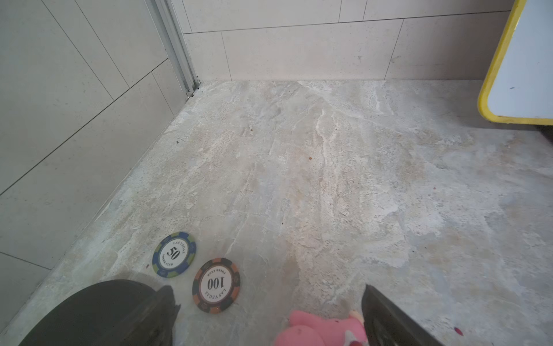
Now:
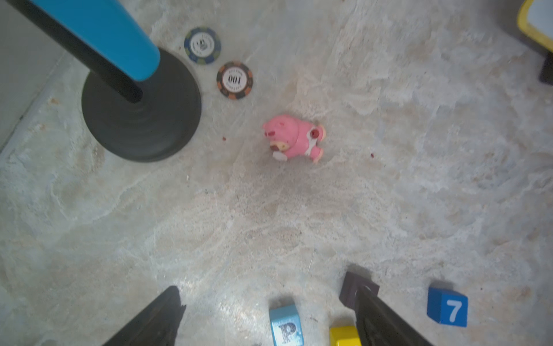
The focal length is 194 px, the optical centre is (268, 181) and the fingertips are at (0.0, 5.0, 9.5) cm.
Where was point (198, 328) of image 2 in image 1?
out of view
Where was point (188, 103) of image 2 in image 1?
out of view
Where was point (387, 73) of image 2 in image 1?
[394, 204]
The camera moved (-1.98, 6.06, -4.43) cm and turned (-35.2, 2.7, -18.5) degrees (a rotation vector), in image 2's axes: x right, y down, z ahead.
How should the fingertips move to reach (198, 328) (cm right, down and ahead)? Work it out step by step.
Match in image 1: out of view, so can't triangulate
Estimated depth ≈ 19.2 cm
Right of the camera ≈ -7.0 cm
Down from the camera ≈ 13.6 cm
From the fingertips = (right, down, depth) - fingertips = (-7.0, 13.6, 19.2) - (0.0, 5.0, 9.5) = (-7.0, 8.6, 9.7) cm
Is that point where the fingertips would close? no
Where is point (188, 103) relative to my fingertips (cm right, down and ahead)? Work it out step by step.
Match in image 1: out of view, so can't triangulate
Estimated depth ≈ 19.7 cm
Right of the camera ≈ -8.2 cm
Down from the camera ≈ -7.4 cm
From the fingertips = (right, down, depth) - fingertips = (-8.2, -7.4, 19.7) - (0.0, 5.0, 9.5) = (-8.2, -12.4, 10.2) cm
Is that point where the fingertips would close? no
